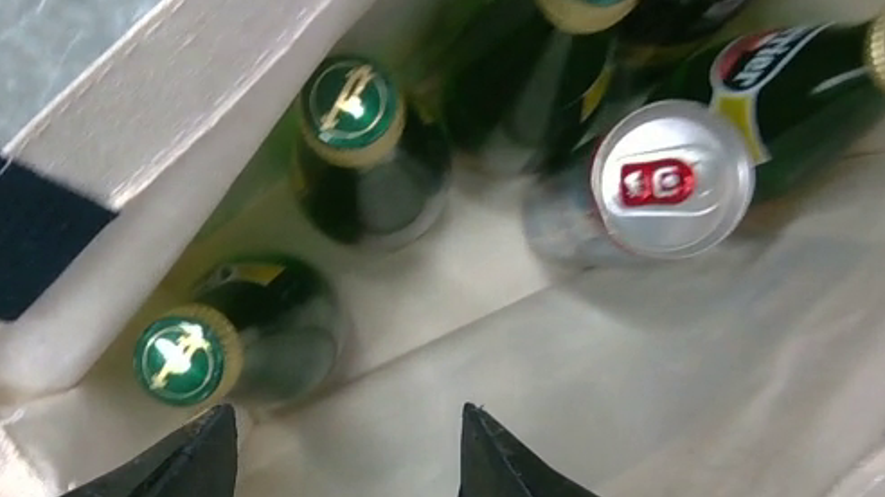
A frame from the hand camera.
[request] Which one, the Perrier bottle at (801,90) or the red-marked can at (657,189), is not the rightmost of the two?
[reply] the red-marked can
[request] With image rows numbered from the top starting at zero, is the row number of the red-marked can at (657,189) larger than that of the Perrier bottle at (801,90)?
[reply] yes
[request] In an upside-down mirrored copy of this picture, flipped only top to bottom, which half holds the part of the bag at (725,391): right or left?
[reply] right
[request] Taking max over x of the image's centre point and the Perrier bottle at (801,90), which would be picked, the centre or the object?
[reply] the object
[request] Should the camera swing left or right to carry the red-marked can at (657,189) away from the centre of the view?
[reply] left
